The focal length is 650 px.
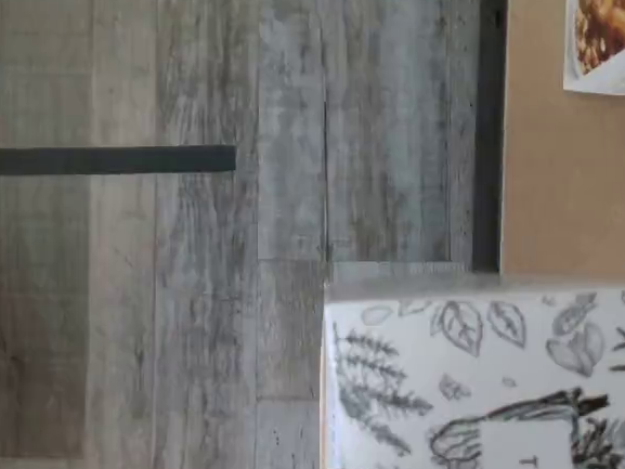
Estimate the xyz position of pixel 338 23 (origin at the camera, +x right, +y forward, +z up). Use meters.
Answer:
(0.018, 0.458, 0.147)

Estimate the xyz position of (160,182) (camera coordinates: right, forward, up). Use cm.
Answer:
(-10.6, 46.0, 3.6)

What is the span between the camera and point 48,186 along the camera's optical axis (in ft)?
1.518

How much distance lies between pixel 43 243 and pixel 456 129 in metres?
0.299

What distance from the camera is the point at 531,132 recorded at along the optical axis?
14.94 inches

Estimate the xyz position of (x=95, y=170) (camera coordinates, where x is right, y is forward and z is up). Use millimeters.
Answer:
(-152, 462, 45)

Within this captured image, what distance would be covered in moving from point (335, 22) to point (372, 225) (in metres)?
0.144

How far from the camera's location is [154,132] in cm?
46.1

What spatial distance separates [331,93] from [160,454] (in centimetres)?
27.7

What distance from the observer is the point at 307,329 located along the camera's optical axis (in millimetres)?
453

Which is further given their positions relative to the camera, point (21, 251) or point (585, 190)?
point (21, 251)

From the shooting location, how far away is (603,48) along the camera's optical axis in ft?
1.056

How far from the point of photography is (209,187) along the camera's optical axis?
458 mm

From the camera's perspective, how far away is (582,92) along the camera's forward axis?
378mm

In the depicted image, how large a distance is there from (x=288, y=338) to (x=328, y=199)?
3.96 inches

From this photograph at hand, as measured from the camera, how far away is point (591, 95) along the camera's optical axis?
0.377m

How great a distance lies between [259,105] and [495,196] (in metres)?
0.174

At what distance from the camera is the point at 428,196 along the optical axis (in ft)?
1.489

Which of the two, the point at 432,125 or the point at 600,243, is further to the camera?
the point at 432,125

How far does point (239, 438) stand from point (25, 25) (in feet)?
1.066
